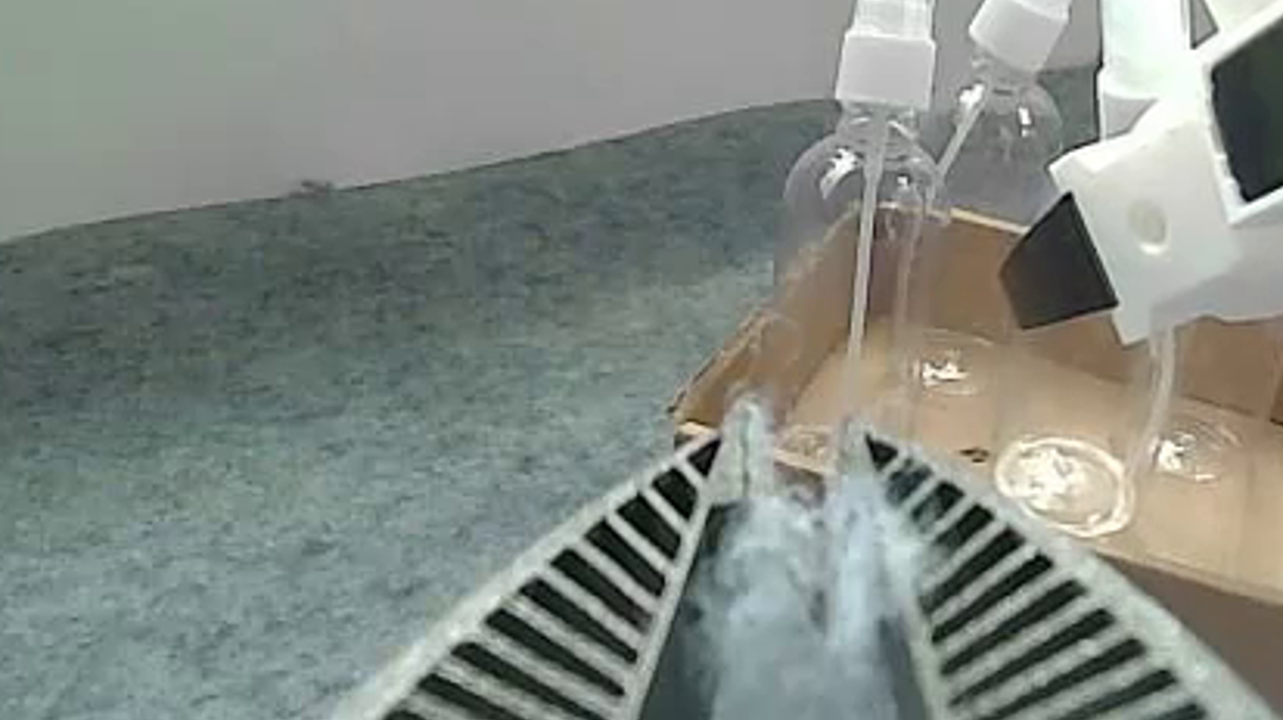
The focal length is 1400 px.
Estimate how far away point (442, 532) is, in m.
0.34
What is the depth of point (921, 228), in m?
0.35
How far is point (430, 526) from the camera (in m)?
0.35
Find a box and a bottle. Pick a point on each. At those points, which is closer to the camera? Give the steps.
Box: pixel (1262, 544), depth: about 37.5 cm
Bottle: pixel (862, 184), depth: about 33.6 cm
Compare the depths: 33.6 < 37.5
Answer: bottle
